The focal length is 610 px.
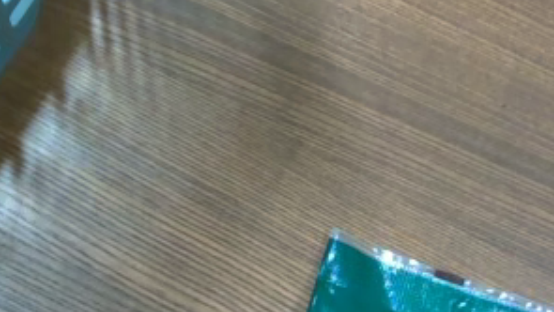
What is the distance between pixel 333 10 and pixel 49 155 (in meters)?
0.166

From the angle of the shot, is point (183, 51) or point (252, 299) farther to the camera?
point (183, 51)

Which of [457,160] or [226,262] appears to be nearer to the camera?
[226,262]

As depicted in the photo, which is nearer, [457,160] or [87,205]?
[87,205]

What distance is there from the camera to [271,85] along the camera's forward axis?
0.317 metres

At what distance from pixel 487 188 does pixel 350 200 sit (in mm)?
74

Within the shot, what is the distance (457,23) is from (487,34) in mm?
19

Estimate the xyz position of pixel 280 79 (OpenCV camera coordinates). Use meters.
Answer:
(0.002, -0.040, 0.318)

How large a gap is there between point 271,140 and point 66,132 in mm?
100

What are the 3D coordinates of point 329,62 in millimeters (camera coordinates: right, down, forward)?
(28, -50, 325)

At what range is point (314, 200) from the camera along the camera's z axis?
1.004ft

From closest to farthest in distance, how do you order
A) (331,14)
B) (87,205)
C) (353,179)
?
(87,205)
(353,179)
(331,14)

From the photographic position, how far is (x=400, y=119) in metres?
0.323

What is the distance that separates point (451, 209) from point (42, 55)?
22.1 centimetres

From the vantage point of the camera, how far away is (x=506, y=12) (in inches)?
13.76

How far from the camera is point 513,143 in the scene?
0.330 metres

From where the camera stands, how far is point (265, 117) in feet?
1.025

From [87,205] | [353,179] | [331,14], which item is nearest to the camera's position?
[87,205]

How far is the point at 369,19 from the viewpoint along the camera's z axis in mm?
335

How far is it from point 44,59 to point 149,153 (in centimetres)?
7.2

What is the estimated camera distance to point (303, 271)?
29.7 centimetres

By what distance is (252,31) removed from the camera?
32.3cm

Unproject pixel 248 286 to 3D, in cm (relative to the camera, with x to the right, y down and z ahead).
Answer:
(-1.3, 6.0, 29.1)
